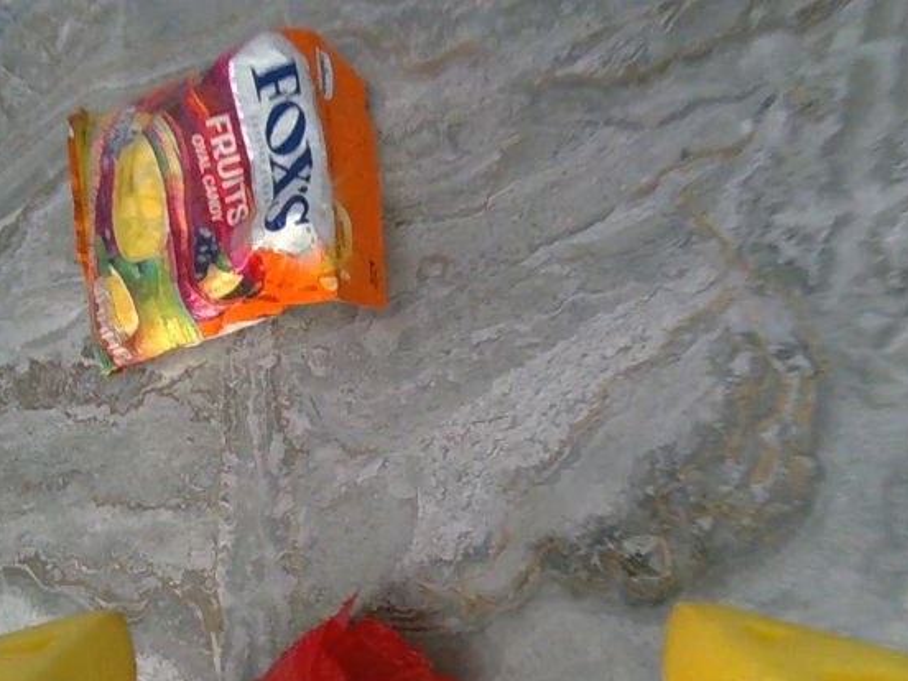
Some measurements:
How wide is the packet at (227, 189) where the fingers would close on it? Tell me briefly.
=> Width-wise, the packet at (227, 189) comes in at 4.0 in.
